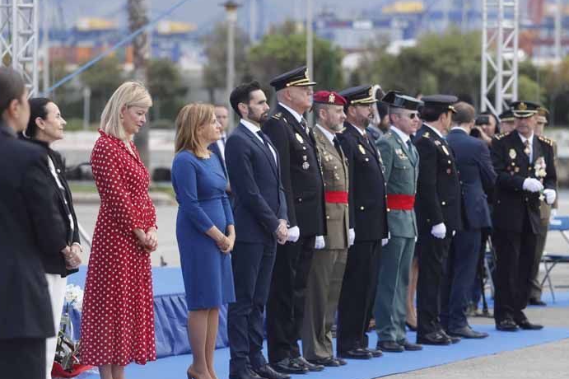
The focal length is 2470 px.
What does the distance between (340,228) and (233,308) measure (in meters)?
1.89

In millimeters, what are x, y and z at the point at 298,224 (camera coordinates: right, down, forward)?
(93, 233, 16443)

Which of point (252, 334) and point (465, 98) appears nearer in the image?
point (252, 334)

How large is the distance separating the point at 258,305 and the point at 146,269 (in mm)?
2197

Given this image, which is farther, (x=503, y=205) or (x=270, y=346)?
(x=503, y=205)

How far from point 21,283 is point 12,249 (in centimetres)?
13

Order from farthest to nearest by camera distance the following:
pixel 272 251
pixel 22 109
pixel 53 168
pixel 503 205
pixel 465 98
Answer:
pixel 465 98 → pixel 503 205 → pixel 272 251 → pixel 53 168 → pixel 22 109

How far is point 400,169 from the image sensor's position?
18792mm

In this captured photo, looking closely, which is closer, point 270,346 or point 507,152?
point 270,346

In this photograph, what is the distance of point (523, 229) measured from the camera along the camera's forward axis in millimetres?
21472

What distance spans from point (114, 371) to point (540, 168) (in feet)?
28.3

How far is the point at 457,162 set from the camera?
2087 cm

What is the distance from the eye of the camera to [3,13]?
3230cm

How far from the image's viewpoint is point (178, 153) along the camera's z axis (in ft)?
48.4

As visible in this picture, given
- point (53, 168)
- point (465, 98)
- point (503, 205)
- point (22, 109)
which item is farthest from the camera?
point (465, 98)

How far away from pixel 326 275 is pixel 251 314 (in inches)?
66.0

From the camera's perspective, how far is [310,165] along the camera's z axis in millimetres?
16506

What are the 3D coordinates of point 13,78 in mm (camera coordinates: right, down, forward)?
(-995, -407, 9065)

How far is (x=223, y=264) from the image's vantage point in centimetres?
1477

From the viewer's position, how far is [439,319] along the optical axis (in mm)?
20860

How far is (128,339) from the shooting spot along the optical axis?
1344 centimetres

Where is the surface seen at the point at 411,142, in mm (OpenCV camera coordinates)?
(985, -362, 19175)

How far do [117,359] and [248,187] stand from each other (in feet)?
7.84
